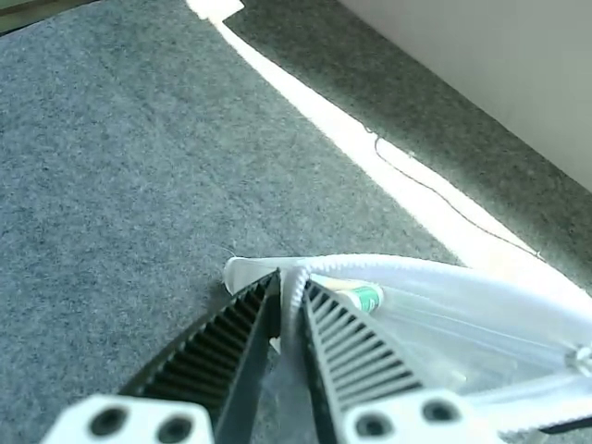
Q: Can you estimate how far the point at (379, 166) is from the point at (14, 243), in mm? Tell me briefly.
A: The point at (14, 243) and the point at (379, 166) sit about 308 mm from each other.
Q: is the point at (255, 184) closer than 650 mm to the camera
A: yes
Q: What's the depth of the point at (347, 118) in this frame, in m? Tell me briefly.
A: Relative to the camera, the point at (347, 118) sits at a depth of 0.428 m.
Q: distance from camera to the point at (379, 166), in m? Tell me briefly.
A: The camera sees the point at (379, 166) at a depth of 0.403 m.
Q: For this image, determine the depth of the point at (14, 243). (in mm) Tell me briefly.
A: From the viewpoint of this photo, the point at (14, 243) is 299 mm away.
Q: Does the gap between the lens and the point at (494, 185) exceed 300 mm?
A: yes
